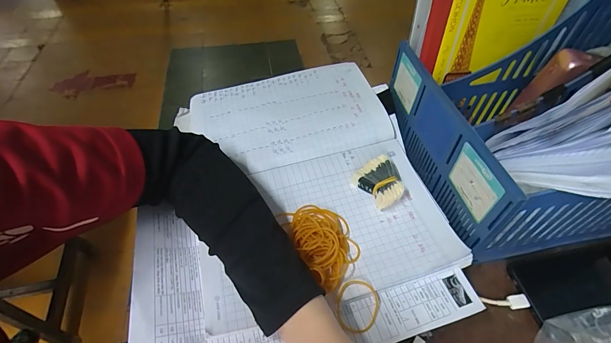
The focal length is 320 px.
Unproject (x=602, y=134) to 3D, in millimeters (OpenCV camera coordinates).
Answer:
(199, -25, 217)

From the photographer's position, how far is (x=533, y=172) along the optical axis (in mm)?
266

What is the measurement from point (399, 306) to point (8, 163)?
31.7 cm

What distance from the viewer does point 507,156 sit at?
0.295m

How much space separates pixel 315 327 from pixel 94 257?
1148mm

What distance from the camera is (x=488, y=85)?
357mm

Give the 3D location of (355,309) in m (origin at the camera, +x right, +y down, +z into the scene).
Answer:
(0.046, 0.126, 0.297)

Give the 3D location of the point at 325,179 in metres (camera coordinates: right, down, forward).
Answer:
(0.023, 0.010, 0.371)

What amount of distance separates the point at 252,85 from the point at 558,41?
36.7 cm

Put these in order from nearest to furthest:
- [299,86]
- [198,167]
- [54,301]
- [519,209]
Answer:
[519,209] < [198,167] < [299,86] < [54,301]

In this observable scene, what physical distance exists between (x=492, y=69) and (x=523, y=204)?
0.158 metres

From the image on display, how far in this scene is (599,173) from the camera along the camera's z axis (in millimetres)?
223

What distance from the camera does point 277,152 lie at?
39.3cm

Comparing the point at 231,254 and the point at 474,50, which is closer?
the point at 231,254

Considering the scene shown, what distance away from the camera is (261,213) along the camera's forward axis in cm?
28.9

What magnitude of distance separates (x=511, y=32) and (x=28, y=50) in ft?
7.918

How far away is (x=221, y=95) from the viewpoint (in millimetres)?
465

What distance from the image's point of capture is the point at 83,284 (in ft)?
3.322

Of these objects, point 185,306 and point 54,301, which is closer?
point 185,306

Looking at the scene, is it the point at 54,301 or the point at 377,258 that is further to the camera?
the point at 54,301

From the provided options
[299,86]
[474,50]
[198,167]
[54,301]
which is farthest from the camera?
[54,301]

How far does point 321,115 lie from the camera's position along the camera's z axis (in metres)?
0.417

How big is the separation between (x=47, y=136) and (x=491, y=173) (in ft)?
1.153
